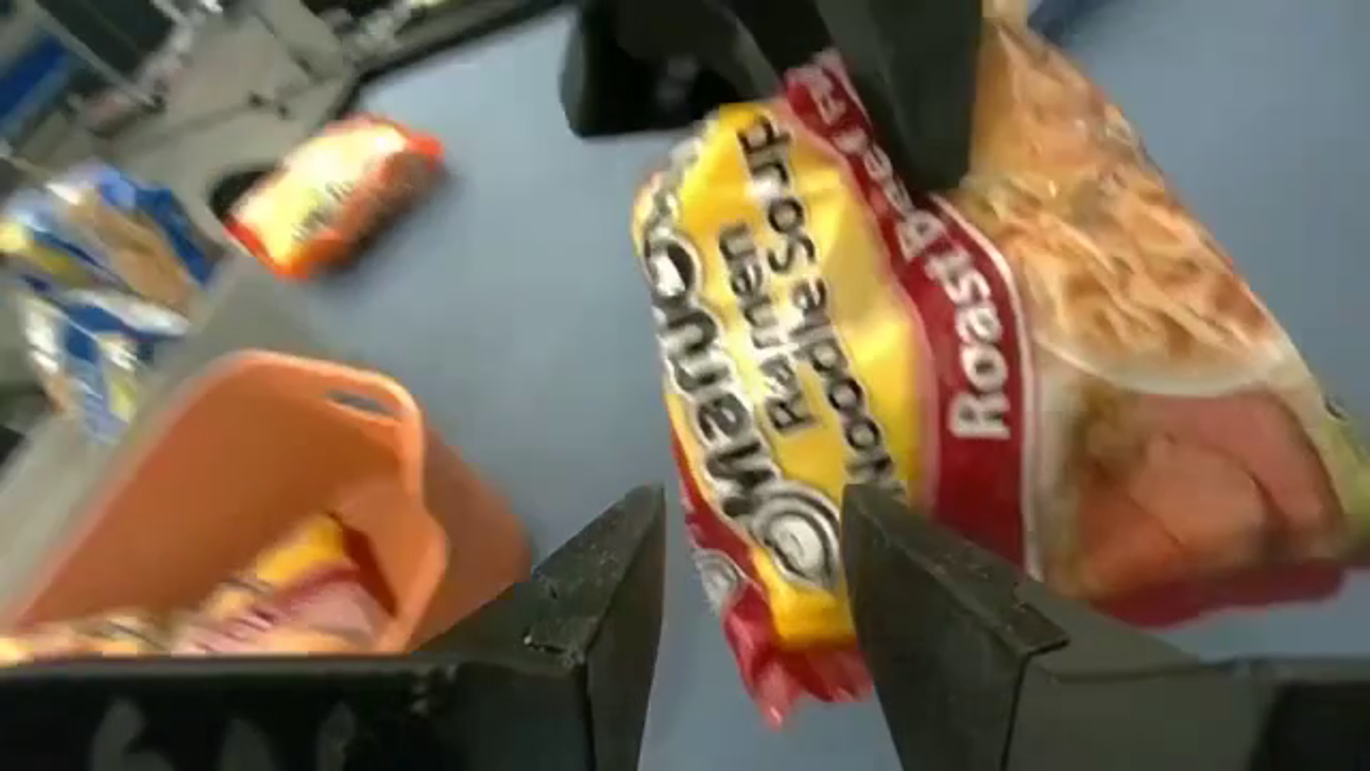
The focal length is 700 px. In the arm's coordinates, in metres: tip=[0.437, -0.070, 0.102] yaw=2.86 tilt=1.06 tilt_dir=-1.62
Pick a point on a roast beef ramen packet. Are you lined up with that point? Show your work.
Roast beef ramen packet: pixel (1000, 350)
Where the gripper would land if it went straight down: (755, 512)
Gap right in the picture ≈ 0.042 m
Gap up in the picture ≈ 0.017 m
Picture right, in the arm's axes = (cos(yaw), sin(yaw)) = (cos(2.86), sin(2.86)) = (-0.961, 0.278)
Picture up, in the arm's axes = (-sin(yaw), cos(yaw)) = (-0.278, -0.961)
Move = gap right × picture right + gap up × picture up = 0.042 × (-0.961, 0.278) + 0.017 × (-0.278, -0.961) = (-0.045, -0.005) m
Target = tip + move = (0.437, -0.070) + (-0.045, -0.005) = (0.392, -0.075) m
Distance to move = √((-0.045)² + (-0.005)²) = 0.045 m
Lined up (within 0.02 m)? 0.045 ≥ 0.02, so no
